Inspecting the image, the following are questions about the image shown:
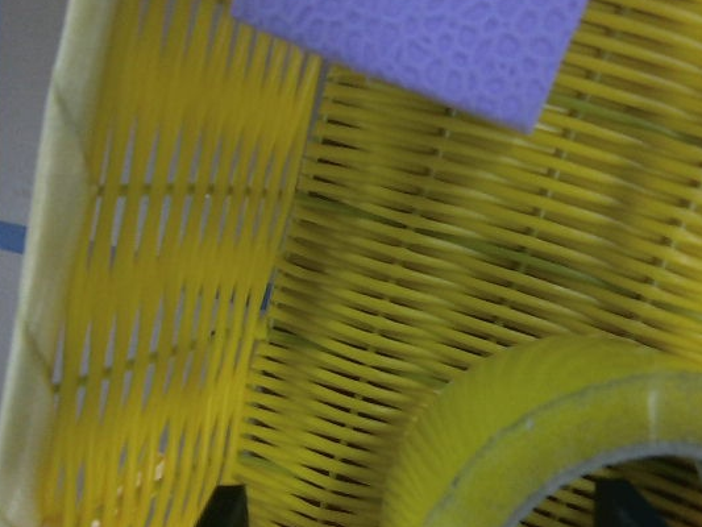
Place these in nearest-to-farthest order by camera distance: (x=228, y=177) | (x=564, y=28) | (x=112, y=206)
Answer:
(x=564, y=28) < (x=112, y=206) < (x=228, y=177)

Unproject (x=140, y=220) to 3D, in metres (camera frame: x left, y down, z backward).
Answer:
(0.049, -0.010, -0.144)

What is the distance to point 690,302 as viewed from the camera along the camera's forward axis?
16.0 centimetres

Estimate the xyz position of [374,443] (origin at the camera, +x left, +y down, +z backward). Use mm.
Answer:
(-7, 57, -190)

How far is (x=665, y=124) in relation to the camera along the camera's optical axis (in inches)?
6.02

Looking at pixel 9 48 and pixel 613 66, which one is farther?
pixel 9 48

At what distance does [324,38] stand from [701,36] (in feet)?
0.329

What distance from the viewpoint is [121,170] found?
0.136 meters

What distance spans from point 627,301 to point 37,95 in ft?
0.621

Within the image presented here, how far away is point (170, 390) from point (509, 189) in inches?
4.27

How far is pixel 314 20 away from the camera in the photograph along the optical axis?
108 mm

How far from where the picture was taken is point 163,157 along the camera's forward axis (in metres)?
0.143

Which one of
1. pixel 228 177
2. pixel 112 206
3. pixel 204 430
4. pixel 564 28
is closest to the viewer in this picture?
pixel 564 28

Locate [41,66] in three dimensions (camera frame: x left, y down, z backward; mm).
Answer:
(97, -62, -195)

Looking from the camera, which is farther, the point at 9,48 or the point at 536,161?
the point at 9,48

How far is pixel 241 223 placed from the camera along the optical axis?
0.557 ft

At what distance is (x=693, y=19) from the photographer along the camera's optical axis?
14.7cm

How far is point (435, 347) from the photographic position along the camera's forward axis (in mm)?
180

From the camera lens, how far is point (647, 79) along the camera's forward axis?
0.498ft

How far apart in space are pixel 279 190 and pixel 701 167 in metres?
0.113

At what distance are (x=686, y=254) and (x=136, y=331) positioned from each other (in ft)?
0.473

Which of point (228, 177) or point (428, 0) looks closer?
point (428, 0)

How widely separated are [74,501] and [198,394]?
0.041 metres
